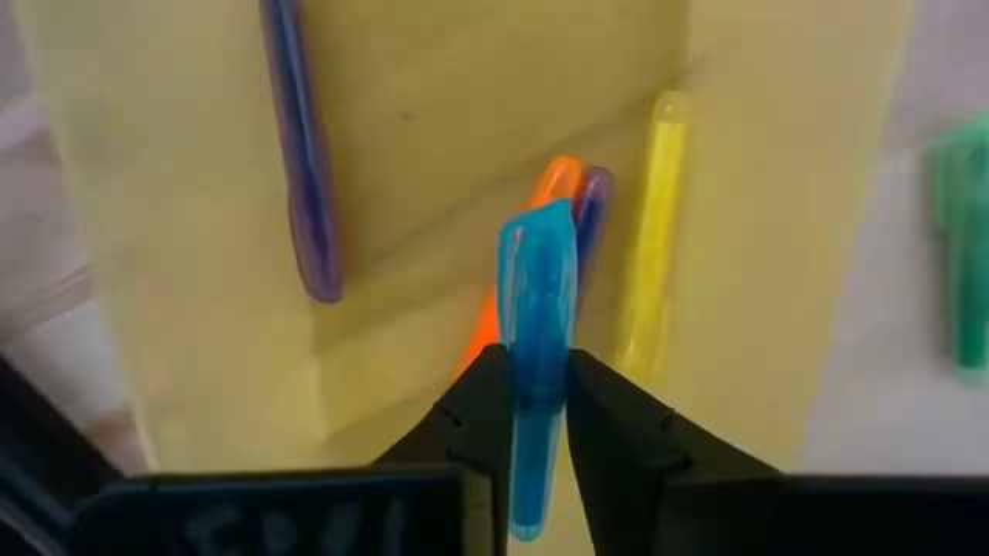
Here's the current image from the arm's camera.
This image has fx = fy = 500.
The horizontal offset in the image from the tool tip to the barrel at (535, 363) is 0.3 cm to the left.
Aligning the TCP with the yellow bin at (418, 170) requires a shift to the left.
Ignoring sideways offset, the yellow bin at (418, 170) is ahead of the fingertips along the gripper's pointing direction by 4.9 cm.
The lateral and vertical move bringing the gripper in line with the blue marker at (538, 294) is 0.2 cm to the left and 2.0 cm up.
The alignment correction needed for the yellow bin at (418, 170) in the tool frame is 3.3 cm to the left and 3.7 cm up.
